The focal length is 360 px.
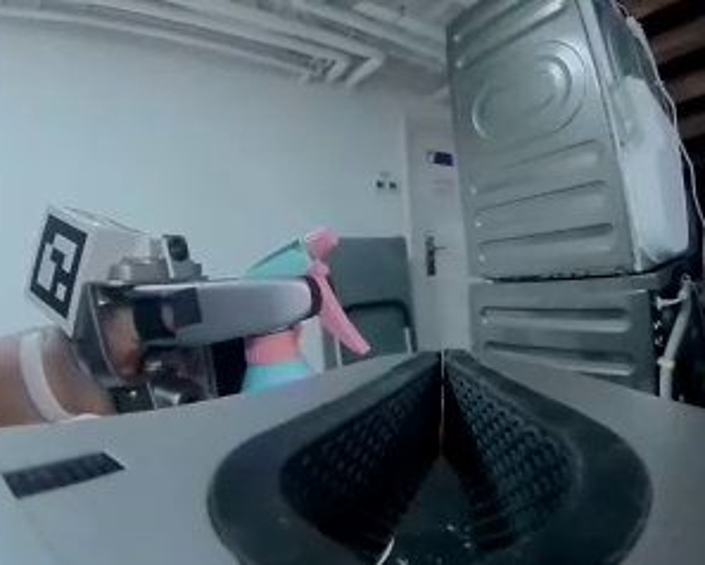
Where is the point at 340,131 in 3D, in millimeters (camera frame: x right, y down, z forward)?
(-113, -982, 2282)

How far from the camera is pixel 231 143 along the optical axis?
2.03 m

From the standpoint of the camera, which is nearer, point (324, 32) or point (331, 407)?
point (331, 407)

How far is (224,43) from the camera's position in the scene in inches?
72.31

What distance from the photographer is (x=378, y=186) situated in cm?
240.5

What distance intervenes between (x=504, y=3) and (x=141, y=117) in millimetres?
1957

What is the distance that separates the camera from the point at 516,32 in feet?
2.29

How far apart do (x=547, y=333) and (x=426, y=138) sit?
84.72 inches

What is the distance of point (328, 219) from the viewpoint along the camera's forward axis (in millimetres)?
2268

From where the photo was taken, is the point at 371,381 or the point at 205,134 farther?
the point at 205,134

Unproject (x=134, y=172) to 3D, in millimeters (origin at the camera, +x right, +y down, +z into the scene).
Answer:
(-1197, -511, 1843)

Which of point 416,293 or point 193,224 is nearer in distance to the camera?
point 193,224

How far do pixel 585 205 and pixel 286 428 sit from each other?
768 mm

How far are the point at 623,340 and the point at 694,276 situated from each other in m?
0.30

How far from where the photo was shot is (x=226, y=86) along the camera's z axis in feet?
6.52

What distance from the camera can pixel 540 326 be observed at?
31.17 inches

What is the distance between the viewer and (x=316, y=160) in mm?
2227

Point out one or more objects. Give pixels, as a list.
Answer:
- bottle (276, 350)
